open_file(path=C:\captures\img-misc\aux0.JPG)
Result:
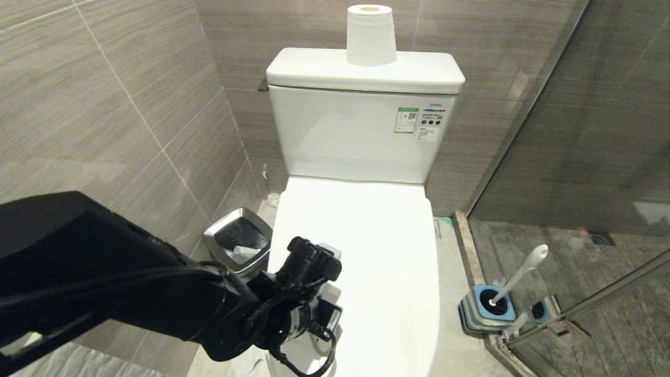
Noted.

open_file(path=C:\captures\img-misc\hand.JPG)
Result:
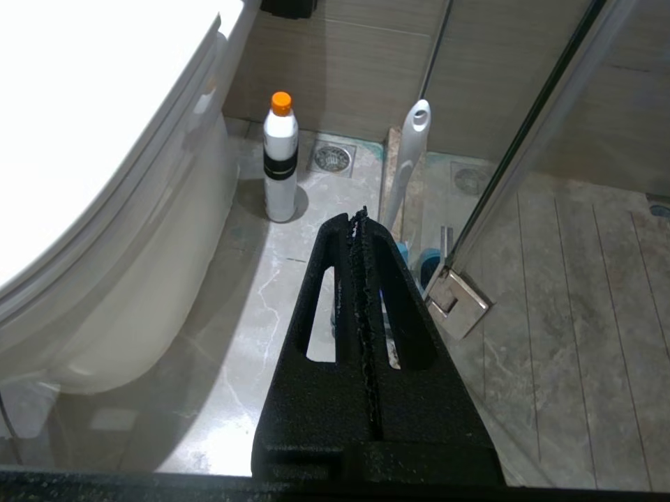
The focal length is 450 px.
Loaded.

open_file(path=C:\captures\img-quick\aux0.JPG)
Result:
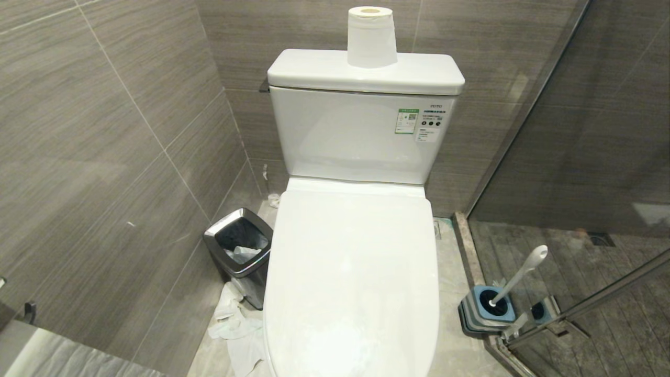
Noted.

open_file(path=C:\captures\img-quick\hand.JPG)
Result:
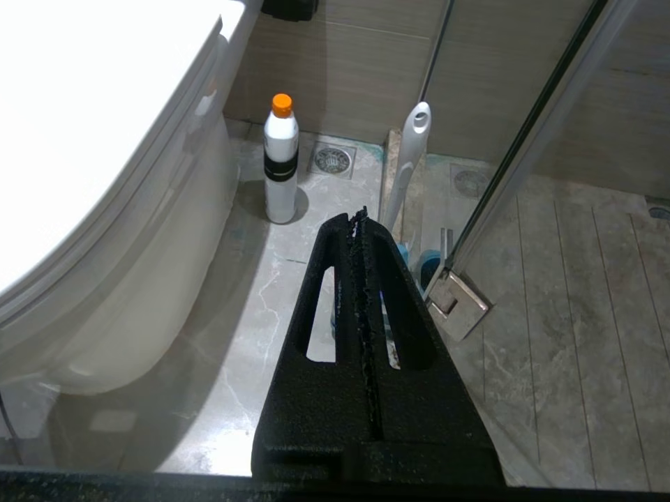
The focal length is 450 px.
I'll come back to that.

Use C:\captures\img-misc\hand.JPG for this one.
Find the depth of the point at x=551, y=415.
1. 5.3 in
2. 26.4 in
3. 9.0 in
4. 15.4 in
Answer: 2.
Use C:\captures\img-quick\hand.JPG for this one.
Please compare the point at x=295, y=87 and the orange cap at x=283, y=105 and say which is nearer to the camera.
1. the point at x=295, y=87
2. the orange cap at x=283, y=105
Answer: 2.
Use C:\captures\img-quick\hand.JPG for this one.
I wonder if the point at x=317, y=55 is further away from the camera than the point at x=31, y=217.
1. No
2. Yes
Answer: 2.
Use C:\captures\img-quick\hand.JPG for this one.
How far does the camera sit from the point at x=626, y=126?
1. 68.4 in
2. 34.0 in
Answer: 2.
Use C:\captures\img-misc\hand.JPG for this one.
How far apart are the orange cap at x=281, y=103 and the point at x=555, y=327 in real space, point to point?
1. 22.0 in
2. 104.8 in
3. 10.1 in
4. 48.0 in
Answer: 1.
